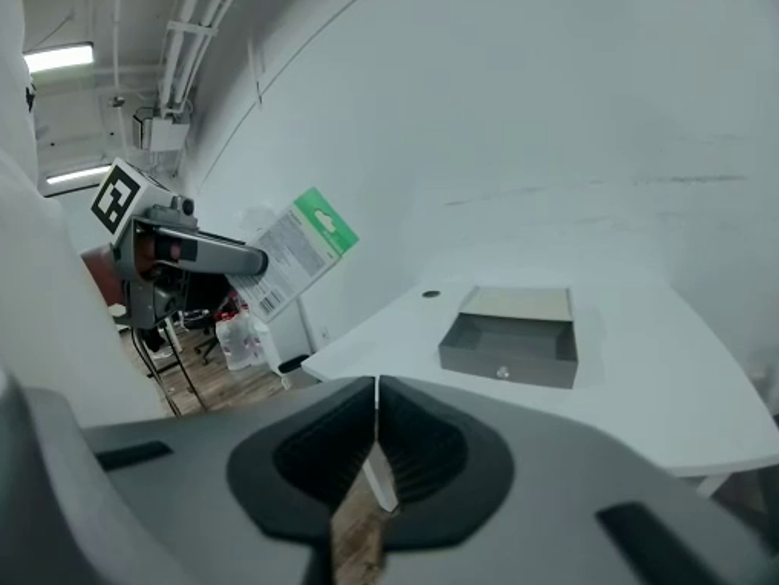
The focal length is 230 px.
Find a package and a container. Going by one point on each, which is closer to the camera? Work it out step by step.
Package: pixel (297, 250), depth ~ 20.5 cm
Container: pixel (513, 339), depth ~ 39.6 cm
Compare the depths: 20.5 < 39.6
Closer to the camera: package
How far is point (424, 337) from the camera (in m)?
0.496
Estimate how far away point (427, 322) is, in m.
0.560
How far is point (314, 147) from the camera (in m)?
1.035
